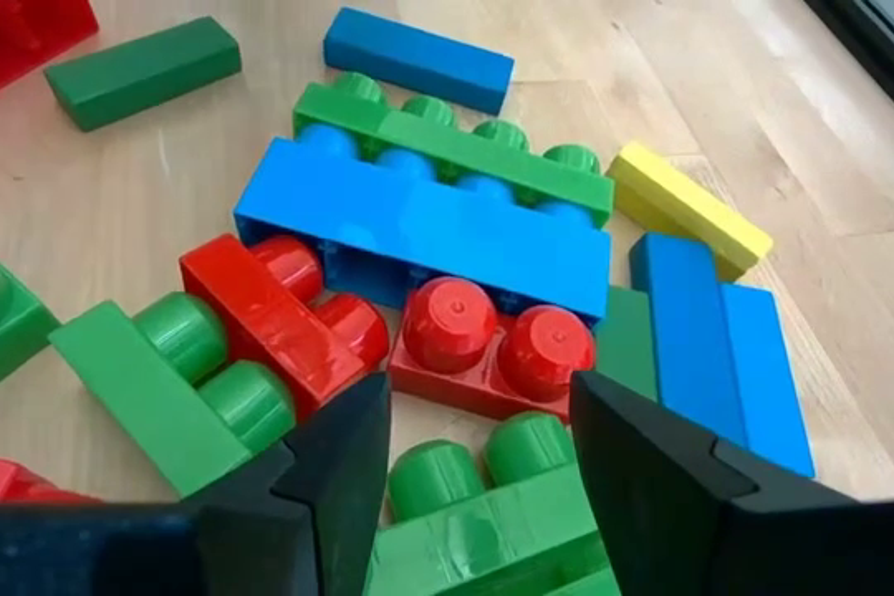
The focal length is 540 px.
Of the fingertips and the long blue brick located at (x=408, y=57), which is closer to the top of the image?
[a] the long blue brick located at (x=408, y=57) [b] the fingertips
[a]
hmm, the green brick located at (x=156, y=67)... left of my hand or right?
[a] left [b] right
[a]
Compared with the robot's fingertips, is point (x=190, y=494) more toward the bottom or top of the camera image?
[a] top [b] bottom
[b]
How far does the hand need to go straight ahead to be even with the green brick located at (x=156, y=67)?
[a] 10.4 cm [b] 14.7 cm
[b]
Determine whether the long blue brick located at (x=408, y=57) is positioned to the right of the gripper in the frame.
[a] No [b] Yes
[a]
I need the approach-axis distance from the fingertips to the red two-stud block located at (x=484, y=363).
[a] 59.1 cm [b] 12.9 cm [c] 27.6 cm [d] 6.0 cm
[d]
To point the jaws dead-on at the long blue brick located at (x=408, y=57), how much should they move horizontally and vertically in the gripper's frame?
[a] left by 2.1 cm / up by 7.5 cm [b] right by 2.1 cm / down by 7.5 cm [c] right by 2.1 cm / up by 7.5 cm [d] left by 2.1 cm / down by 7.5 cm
[a]
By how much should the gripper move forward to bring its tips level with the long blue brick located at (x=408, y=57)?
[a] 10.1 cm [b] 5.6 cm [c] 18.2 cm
[c]
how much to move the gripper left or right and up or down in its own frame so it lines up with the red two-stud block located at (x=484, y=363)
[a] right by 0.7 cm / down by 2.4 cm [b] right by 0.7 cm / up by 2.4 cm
[a]
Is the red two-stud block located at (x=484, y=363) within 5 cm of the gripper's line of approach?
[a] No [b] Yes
[b]
